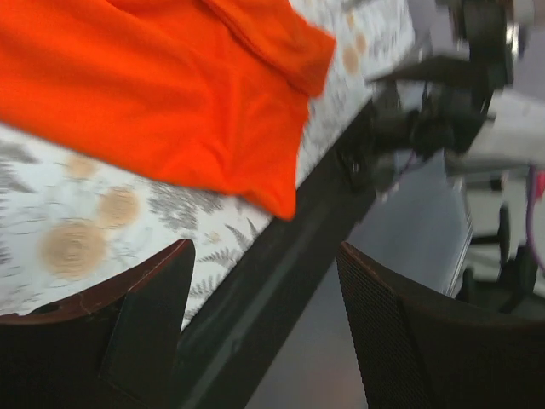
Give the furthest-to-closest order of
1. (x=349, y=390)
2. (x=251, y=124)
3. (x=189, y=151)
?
(x=349, y=390) → (x=251, y=124) → (x=189, y=151)

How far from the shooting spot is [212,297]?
1.013 feet

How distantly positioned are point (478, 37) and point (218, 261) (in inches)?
11.18

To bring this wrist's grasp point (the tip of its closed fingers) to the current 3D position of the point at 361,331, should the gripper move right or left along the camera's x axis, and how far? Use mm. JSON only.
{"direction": "right", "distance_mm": 33}

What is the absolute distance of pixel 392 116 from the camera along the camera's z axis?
46.2cm

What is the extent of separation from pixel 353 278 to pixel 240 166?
0.217 m

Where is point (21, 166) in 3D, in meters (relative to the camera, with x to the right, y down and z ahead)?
(-0.150, -0.025, 0.203)

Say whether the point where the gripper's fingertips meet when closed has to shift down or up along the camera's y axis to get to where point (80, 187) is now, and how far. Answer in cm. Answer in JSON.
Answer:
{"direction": "up", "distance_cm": 3.2}

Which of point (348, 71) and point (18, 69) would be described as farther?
point (348, 71)

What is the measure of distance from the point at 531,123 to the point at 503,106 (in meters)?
0.033

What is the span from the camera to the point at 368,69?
0.488 m

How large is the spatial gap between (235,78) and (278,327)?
0.867ft

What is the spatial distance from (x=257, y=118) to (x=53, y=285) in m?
0.224

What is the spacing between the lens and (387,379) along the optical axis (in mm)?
86

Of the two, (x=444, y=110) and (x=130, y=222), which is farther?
(x=444, y=110)

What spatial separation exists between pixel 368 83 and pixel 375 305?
290 mm

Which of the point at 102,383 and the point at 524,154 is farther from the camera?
the point at 524,154

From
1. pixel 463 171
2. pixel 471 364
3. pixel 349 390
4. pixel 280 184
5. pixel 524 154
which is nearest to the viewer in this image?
pixel 471 364

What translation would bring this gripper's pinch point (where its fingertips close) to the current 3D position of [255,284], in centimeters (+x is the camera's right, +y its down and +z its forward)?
(-1.0, 6.1, 19.6)

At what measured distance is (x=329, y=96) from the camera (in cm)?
42.3

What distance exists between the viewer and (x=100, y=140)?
0.231m

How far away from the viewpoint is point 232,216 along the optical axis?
32.1cm

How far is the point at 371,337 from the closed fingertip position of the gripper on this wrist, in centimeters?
6.4

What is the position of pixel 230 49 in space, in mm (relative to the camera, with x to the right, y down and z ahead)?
(-33, -146, 307)

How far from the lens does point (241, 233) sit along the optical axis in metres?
0.329

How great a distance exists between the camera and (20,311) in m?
0.205

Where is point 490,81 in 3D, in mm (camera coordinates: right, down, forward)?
(172, -97, 252)
